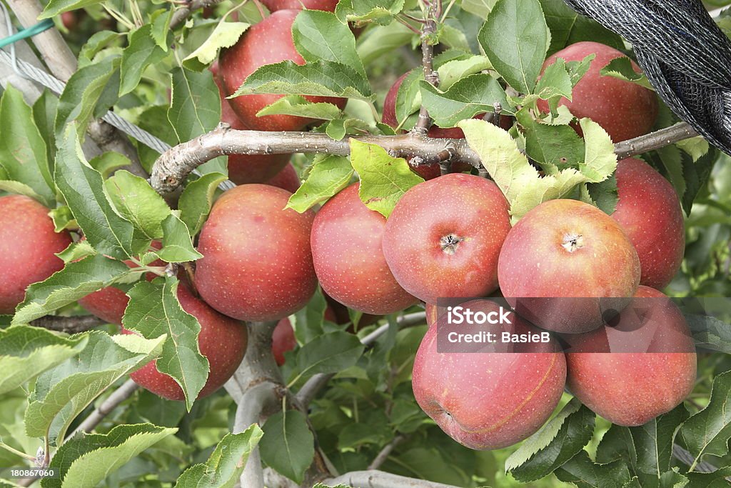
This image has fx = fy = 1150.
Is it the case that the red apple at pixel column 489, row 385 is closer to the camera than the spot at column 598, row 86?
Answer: yes
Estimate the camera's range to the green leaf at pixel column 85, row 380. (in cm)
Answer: 55.3cm
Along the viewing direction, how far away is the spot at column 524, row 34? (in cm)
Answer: 62.3cm
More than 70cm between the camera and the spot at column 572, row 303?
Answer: no
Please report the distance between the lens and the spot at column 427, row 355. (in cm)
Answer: 58.9cm
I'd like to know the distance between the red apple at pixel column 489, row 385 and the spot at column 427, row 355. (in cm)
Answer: 3.8cm
